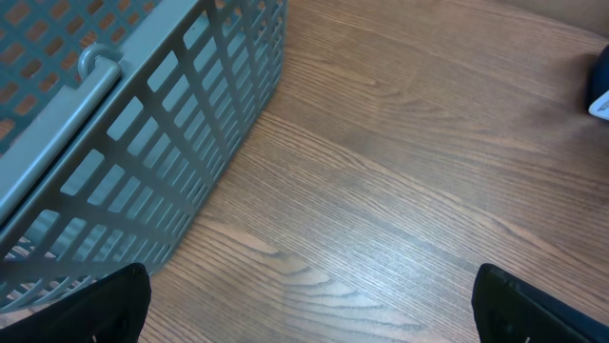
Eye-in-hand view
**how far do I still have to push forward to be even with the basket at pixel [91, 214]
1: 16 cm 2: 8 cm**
2

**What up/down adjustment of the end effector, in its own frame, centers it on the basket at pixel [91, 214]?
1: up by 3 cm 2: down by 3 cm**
2

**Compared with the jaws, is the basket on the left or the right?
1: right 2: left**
2

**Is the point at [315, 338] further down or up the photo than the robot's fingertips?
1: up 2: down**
2

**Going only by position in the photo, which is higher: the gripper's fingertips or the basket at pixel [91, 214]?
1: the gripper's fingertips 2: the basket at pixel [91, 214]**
2

